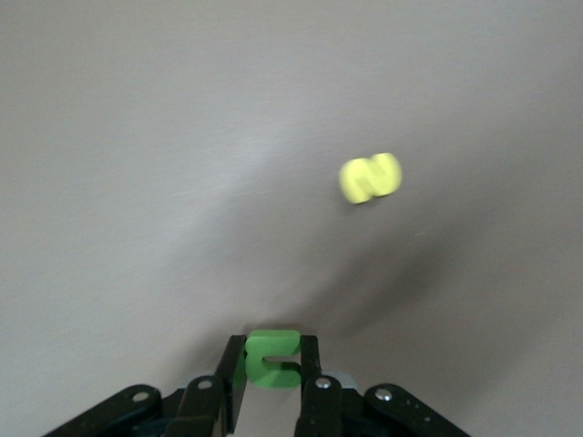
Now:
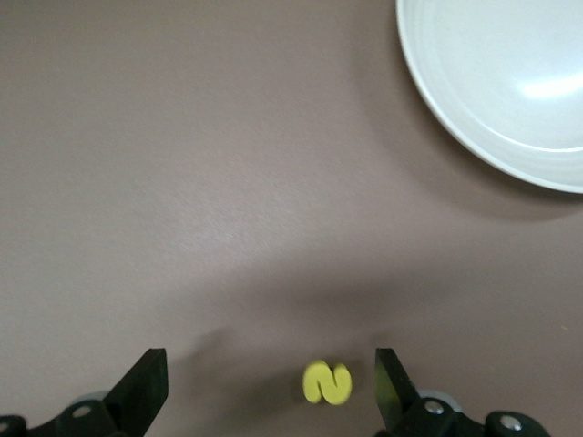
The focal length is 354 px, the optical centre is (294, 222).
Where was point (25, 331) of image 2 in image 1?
[37, 261]
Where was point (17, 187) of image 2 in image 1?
out of view
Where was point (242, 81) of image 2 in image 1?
out of view
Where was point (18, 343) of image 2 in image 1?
[37, 275]
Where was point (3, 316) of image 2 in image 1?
[7, 256]
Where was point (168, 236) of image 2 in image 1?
[134, 98]
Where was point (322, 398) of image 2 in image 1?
[372, 196]
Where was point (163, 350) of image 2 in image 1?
on the gripper
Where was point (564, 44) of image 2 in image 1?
out of view
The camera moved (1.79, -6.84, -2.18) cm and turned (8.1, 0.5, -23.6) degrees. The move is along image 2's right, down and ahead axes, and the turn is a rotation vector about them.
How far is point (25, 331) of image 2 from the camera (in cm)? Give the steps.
Match in image 1: (37, 261)
Lens distortion: small
Without the rotation = (37, 261) rotated by (-8.1, -0.5, 23.6) degrees = (27, 202)
Parallax in y = 202 - 331 = -129 px
Pixels from centre = 202 - 222 = -20 px
Depth = (focal length * move down - pixels from centre * move ahead) / parallax = (354 * (-6.84) - (-20) * (-2.18)) / (-129) = (-2421.36 - 43.6) / (-129) = -2464.96 / (-129) = 19.1 cm
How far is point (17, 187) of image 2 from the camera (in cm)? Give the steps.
Match in image 1: out of view, so can't triangulate
Depth by eye: about 19.6 cm
